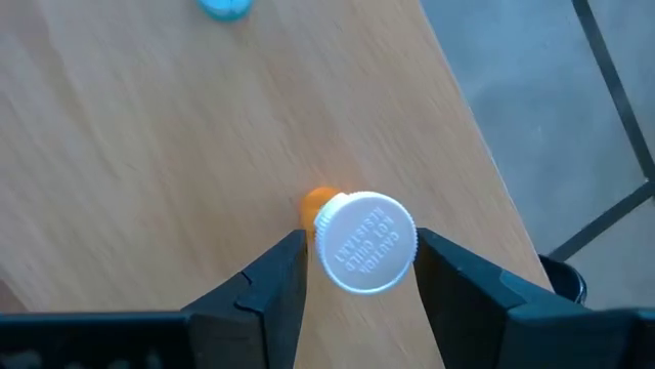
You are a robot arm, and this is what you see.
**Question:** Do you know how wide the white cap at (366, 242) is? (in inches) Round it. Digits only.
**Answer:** 1

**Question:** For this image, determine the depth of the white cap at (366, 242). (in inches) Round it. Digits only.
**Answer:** 3

